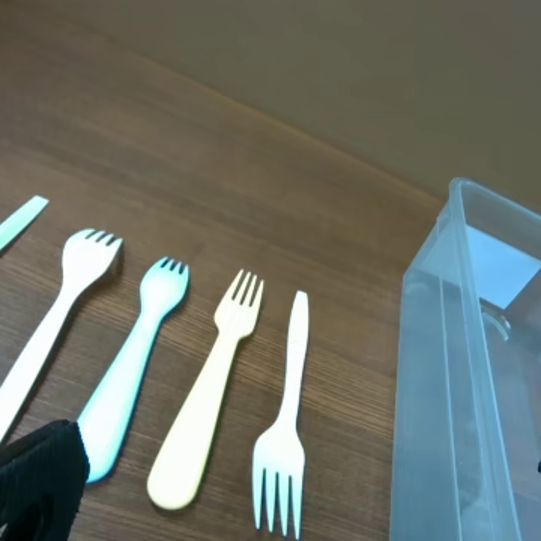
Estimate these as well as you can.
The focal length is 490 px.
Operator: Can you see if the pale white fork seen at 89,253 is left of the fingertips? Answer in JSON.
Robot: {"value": true}
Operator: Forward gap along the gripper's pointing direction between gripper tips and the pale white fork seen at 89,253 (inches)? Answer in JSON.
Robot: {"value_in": 7.4}
